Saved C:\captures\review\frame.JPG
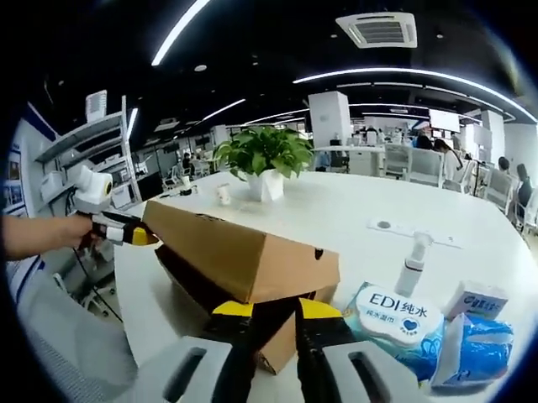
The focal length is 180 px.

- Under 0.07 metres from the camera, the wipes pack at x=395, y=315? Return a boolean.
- false
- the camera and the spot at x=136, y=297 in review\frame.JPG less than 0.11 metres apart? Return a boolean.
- false
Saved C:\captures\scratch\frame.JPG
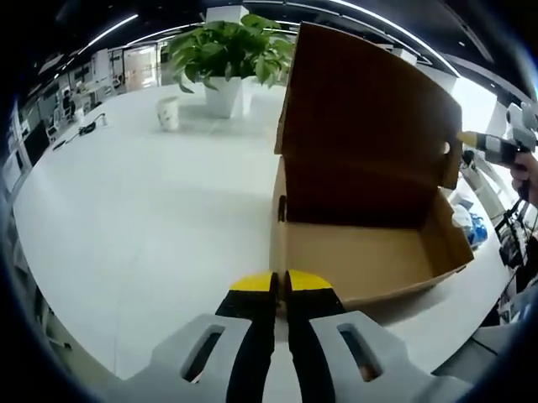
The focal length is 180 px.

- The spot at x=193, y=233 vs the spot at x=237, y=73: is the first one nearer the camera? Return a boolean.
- true
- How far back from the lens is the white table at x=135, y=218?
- Roughly 0.209 metres from the viewpoint.
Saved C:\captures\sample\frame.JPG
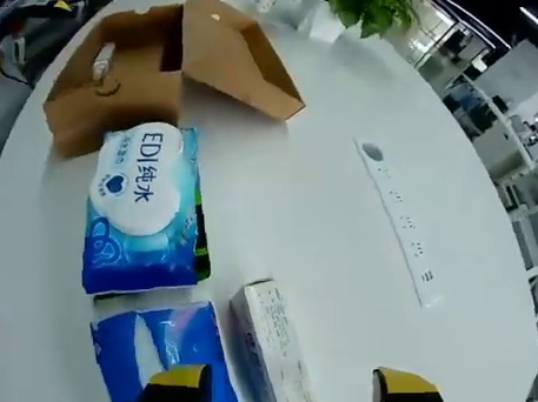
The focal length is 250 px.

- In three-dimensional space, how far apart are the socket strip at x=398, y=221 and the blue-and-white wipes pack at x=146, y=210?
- I get 0.314 metres.
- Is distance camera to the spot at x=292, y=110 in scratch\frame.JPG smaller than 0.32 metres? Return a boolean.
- true
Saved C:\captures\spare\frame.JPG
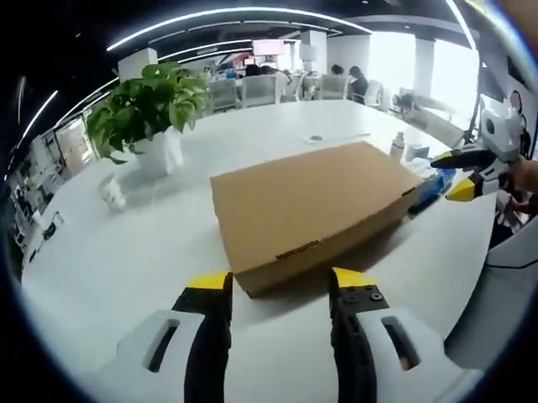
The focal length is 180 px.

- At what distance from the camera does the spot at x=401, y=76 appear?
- Roughly 3.101 metres from the viewpoint.
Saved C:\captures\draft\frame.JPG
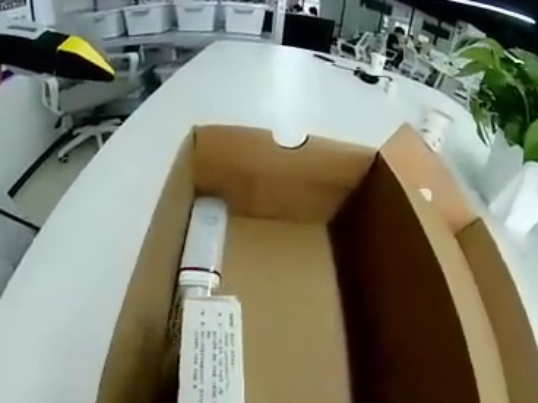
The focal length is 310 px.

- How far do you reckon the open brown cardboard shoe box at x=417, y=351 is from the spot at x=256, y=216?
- ~0.183 metres
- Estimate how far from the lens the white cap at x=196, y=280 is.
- Estimated at 0.187 metres.
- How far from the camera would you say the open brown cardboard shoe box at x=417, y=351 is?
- That's 0.144 metres.
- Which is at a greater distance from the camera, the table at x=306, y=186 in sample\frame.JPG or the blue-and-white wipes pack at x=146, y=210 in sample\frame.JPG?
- The table sits farther back.
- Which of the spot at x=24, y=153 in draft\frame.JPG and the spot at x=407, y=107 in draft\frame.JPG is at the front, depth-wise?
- The spot at x=407, y=107 in draft\frame.JPG is in front.
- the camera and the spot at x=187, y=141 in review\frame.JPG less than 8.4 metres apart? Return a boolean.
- true
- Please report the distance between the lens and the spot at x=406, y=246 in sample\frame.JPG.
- Looks like 0.302 metres.
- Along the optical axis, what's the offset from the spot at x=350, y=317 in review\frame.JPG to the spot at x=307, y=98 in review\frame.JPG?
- Roughly 4.636 metres farther from the camera.
